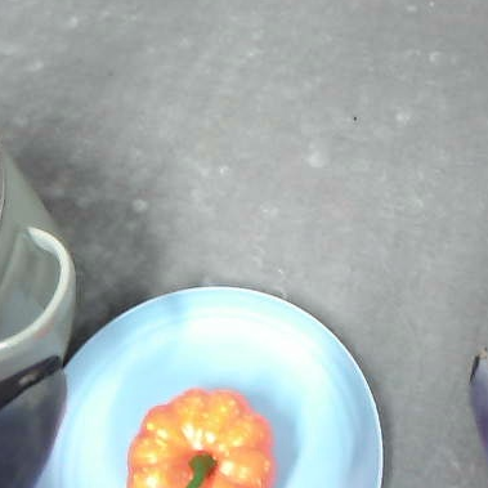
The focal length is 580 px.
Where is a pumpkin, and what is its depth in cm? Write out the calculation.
Pixel: (201, 461)
Edge pixels: (128, 466), (273, 466)
Span in the image = 273 - 128 = 145 px
Actual span ≈ 7.5 cm
Depth = focal length * actual span / span in the image = 580 * 7.5 / 145 = 30.0 cm
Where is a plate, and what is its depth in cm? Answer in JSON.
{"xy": [234, 339], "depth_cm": 38.6}
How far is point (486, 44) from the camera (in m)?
0.540
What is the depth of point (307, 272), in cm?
41.8
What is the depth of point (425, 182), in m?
0.458
